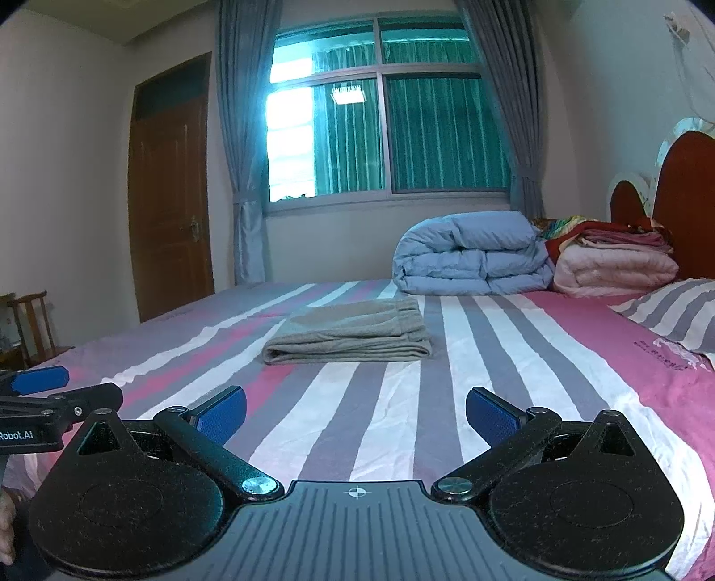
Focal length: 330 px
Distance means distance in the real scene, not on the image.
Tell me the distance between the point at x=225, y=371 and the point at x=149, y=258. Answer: 2.10 metres
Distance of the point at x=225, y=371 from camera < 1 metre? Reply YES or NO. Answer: YES
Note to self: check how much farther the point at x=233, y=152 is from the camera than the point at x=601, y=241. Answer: 0.90 metres
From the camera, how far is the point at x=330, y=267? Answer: 1.95 metres
